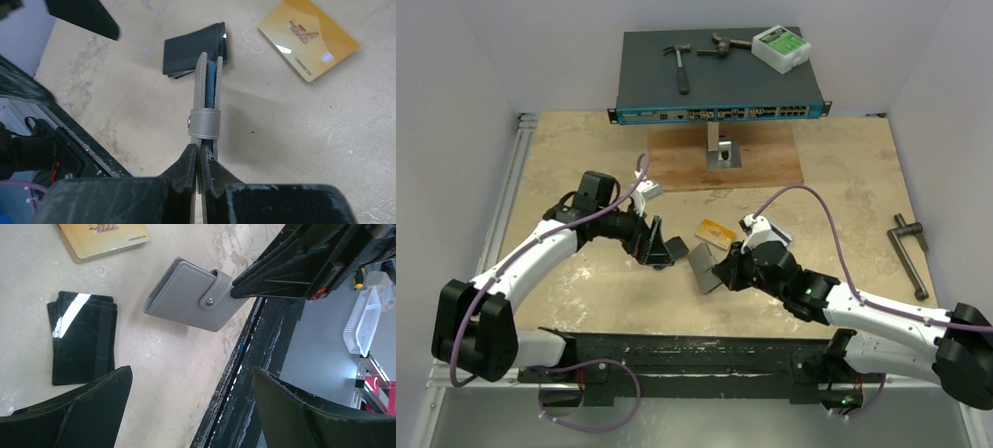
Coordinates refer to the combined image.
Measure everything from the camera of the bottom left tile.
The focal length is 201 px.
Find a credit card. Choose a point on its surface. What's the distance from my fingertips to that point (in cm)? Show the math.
Where the fingertips would meet: at (190, 370), depth: about 14.8 cm
Credit card: at (105, 238), depth: about 23.3 cm
Forward = object depth - fingertip depth = 23.3 - 14.8 = 8.5 cm
Right of the fingertips: about -10.4 cm
Down from the fingertips: about -14.1 cm
Total distance = sqrt(forward^2 + right^2 + down^2) = sqrt(8.5^2 + (-10.4)^2 + (-14.1)^2) = 19.5 cm
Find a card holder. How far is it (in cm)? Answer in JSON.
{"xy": [191, 296], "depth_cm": 20.8}
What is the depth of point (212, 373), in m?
0.34
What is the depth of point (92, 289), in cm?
23.6
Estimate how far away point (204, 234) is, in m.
0.34
